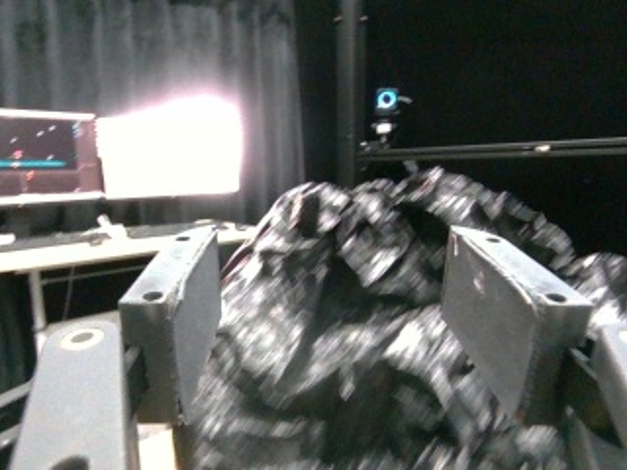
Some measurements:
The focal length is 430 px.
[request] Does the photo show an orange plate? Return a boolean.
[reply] false
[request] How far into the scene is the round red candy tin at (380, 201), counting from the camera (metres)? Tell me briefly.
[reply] I can't see the round red candy tin here.
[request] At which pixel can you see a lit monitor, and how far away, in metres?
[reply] (0, 155), 1.48 metres
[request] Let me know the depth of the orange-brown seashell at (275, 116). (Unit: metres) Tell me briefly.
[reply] I can't tell, because I don't see any orange-brown seashell.
